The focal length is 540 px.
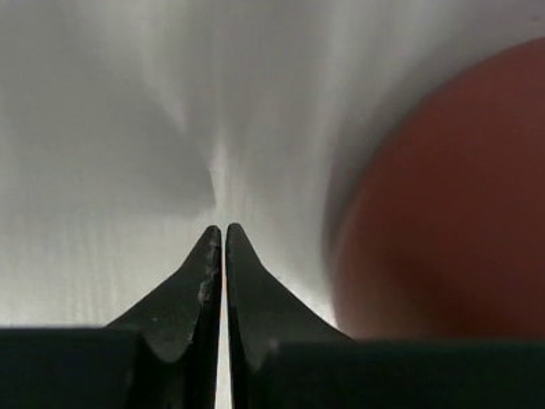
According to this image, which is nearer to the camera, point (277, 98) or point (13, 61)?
point (13, 61)

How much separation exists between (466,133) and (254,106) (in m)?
0.057

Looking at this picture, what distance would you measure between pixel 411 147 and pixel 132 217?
3.21 inches

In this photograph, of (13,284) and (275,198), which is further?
(275,198)

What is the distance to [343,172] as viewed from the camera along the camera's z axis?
168mm

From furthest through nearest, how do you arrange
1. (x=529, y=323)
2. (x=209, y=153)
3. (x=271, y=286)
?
(x=209, y=153), (x=529, y=323), (x=271, y=286)

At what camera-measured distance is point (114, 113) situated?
0.419 ft

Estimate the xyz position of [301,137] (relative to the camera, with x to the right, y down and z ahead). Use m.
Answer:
(0.008, -0.019, 0.154)

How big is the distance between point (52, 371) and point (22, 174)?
0.107 m

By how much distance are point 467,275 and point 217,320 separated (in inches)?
2.97

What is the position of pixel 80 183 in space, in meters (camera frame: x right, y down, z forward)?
(-0.049, -0.005, 0.134)

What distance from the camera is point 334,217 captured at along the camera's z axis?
0.176 metres

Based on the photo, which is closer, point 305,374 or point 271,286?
point 305,374

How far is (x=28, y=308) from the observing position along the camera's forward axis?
0.486 ft

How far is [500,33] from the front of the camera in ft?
0.536

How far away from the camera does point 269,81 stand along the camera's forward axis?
0.461 ft

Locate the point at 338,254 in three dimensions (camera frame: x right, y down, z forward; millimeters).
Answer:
(21, 16, 181)

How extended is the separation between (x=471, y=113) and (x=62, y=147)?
0.109 m

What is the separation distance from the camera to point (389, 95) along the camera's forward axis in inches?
6.26

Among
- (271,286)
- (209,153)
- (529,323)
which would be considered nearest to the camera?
(271,286)

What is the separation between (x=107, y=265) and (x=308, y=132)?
6.9 centimetres

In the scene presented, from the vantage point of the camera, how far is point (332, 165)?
165 millimetres

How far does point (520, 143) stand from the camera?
0.456 feet
